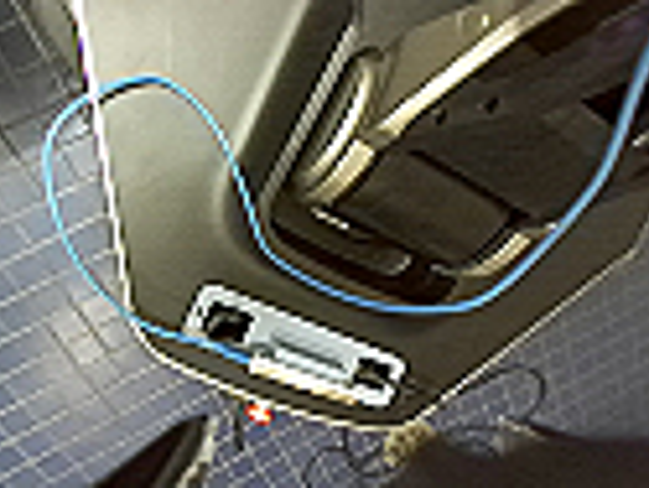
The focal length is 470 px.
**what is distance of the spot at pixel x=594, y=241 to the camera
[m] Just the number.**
0.54

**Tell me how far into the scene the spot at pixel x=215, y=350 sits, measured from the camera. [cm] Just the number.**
39

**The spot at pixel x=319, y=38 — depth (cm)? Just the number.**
37

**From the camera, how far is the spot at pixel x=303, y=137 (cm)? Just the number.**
36

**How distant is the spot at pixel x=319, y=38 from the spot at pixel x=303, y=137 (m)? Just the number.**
0.08

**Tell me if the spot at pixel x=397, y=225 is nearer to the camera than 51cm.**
yes

